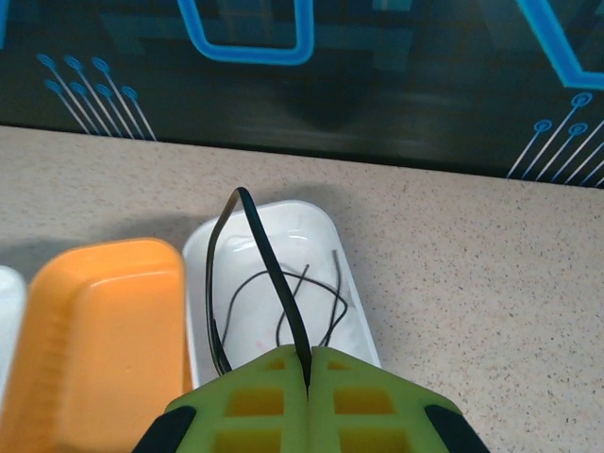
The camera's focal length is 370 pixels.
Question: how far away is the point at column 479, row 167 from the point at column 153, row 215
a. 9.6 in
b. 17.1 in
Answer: b

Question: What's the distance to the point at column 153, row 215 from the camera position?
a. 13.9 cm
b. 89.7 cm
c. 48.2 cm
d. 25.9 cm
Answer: c

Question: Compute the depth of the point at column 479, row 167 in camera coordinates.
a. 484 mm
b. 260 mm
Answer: a

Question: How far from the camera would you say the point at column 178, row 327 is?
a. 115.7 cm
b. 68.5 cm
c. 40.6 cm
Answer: c

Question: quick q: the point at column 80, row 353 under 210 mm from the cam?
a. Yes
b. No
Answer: b

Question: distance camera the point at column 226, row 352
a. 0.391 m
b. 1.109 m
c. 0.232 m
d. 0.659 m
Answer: a

